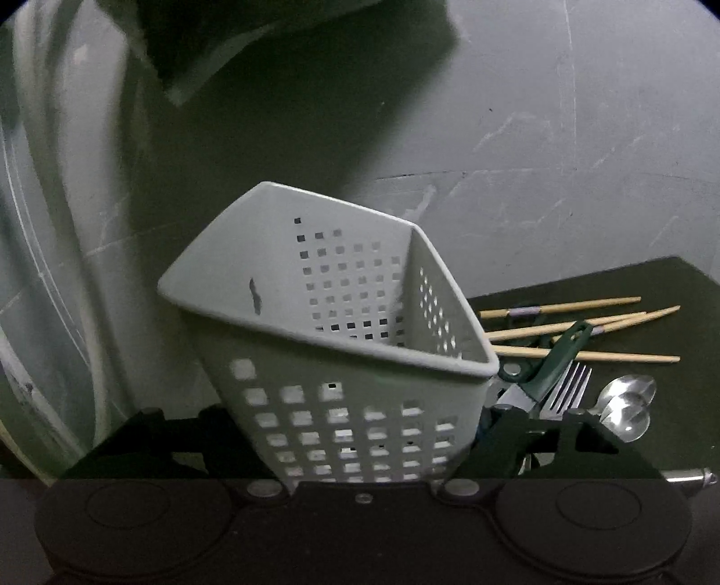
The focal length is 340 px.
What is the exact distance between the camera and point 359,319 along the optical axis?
191 mm

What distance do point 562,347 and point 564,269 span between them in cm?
18.0

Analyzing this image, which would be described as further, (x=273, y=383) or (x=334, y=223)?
(x=334, y=223)

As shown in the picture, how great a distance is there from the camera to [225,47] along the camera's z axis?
129 mm

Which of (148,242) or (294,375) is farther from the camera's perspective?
(148,242)

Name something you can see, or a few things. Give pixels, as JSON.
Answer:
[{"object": "white perforated holder", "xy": [341, 342]}]

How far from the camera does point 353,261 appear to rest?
0.181 meters

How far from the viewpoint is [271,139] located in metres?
0.245

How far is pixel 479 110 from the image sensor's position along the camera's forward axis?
0.258 meters

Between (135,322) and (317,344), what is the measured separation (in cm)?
33.2

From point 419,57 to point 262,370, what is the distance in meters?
0.282

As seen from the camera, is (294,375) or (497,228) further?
(497,228)

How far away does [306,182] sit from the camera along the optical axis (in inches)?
10.68

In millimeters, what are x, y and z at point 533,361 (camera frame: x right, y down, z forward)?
(140, 42, 251)

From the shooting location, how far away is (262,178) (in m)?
0.262

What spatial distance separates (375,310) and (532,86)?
0.279m

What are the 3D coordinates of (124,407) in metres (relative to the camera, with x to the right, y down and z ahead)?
(-0.325, 0.133, 0.361)

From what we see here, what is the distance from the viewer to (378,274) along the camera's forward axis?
18.4cm
